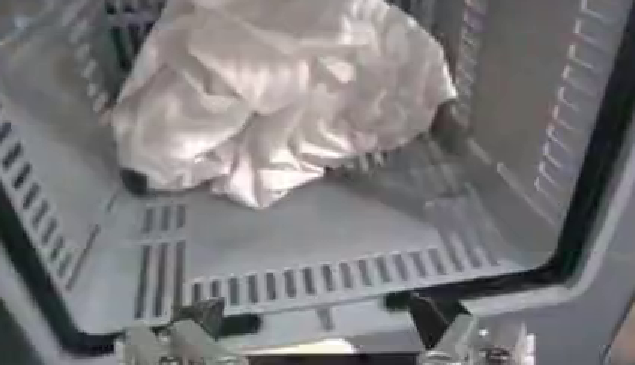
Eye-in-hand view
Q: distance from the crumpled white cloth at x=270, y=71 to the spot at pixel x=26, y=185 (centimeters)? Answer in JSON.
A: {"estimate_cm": 21.8}
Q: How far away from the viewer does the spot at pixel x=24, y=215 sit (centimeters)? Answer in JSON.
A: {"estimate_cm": 34.2}
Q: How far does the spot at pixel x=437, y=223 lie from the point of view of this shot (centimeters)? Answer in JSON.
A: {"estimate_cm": 48.2}
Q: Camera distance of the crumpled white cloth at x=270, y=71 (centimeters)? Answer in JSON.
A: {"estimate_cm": 44.1}
